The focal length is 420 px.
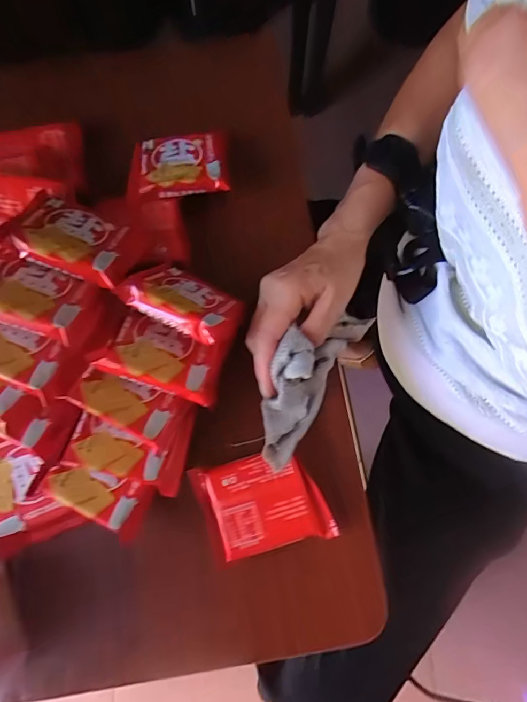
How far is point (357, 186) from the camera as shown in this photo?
0.350m

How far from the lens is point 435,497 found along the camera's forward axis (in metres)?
0.425

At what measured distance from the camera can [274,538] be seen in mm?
319

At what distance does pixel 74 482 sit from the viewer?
0.312 m

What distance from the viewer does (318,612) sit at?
0.329m

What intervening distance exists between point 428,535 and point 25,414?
38.2cm

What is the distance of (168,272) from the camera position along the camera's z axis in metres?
0.345

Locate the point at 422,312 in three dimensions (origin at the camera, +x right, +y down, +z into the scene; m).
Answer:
(0.139, -0.033, 0.363)

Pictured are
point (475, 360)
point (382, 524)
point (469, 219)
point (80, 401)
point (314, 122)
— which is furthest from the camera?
point (314, 122)

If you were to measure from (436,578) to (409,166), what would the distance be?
390mm

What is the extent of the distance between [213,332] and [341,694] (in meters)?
0.369

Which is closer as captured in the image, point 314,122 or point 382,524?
point 382,524

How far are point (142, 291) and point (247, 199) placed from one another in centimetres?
13.6

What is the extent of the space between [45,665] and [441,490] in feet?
1.244

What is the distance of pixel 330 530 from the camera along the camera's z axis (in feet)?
1.064

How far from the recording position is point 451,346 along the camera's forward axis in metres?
0.346

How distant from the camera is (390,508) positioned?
1.415 feet

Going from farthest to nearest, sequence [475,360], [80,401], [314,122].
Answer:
1. [314,122]
2. [475,360]
3. [80,401]

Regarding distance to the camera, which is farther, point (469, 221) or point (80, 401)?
point (80, 401)

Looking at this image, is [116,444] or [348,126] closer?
[116,444]

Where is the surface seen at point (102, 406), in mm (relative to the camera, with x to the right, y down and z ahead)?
(-116, 40, 299)

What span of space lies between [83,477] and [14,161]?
28.0 cm

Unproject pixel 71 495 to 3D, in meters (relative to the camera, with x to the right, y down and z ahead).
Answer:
(-0.142, 0.107, 0.307)
